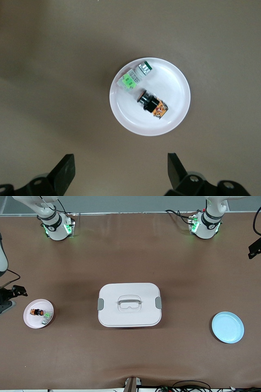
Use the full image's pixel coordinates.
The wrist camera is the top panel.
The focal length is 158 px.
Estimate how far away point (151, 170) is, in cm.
42.5
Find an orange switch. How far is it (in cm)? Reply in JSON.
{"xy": [153, 104], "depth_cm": 35.3}
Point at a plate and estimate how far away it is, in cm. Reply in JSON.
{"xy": [173, 118], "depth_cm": 37.9}
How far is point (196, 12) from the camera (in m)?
0.325
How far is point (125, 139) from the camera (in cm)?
41.4
